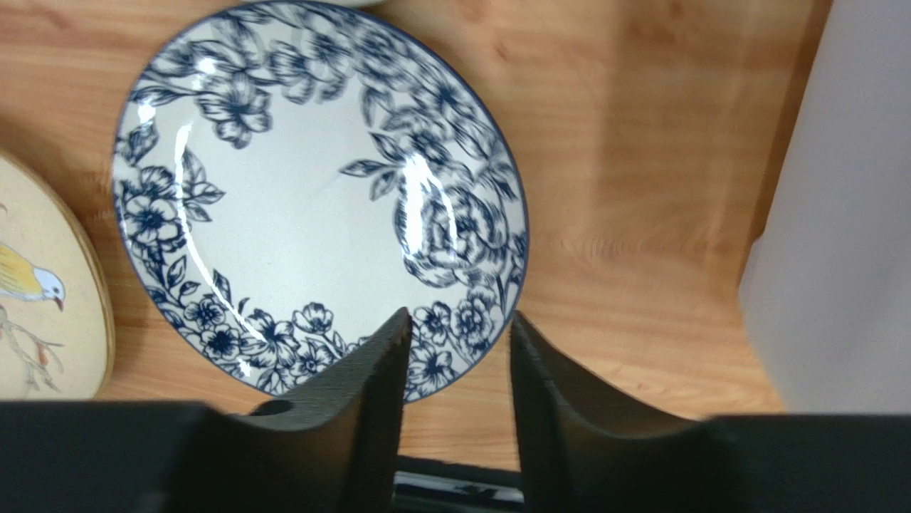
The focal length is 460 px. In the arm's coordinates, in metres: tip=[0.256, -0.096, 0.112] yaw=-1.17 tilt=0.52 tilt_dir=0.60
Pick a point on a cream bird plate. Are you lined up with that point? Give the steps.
Cream bird plate: pixel (55, 307)
Spot straight below the gripper: (482, 234)
Gap right in the image ≈ -0.269 m
Gap up in the image ≈ -0.061 m
Image right, in the arm's axes = (cos(yaw), sin(yaw)) = (cos(-1.17), sin(-1.17)) = (0.390, -0.921)
Image up, in the arm's axes = (-sin(yaw), cos(yaw)) = (0.921, 0.390)
Move = gap right × image right + gap up × image up = -0.269 × (0.390, -0.921) + (-0.061) × (0.921, 0.390) = (-0.161, 0.224) m
Target = tip + move = (0.256, -0.096) + (-0.161, 0.224) = (0.095, 0.128) m
Length of the move = √((-0.161)² + 0.224²) = 0.276 m
Lined up (within 0.02 m)? 0.276 ≥ 0.02, so no
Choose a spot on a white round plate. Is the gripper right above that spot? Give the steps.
White round plate: pixel (321, 201)
Spot straight below the gripper: (482, 234)
Gap right in the image ≈ -0.086 m
Gap up in the image ≈ 0.013 m
Image right, in the arm's axes = (cos(yaw), sin(yaw)) = (cos(-1.17), sin(-1.17)) = (0.390, -0.921)
Image up, in the arm's axes = (-sin(yaw), cos(yaw)) = (0.921, 0.390)
Move = gap right × image right + gap up × image up = -0.086 × (0.390, -0.921) + 0.013 × (0.921, 0.390) = (-0.022, 0.084) m
Target = tip + move = (0.256, -0.096) + (-0.022, 0.084) = (0.234, -0.012) m
Length of the move = √((-0.022)² + 0.084²) = 0.087 m
Lined up (within 0.02 m)? 0.087 ≥ 0.02, so no
